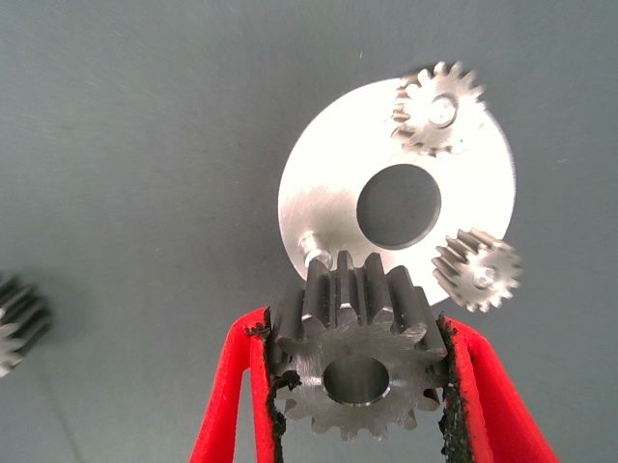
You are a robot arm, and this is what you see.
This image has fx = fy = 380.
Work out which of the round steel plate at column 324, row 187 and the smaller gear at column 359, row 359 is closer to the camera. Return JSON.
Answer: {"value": "smaller gear"}
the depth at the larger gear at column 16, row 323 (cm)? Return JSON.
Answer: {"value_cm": 21.0}
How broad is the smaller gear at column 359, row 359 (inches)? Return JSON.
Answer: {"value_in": 1.5}
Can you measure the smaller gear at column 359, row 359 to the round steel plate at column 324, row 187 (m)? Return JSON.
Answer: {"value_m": 0.142}
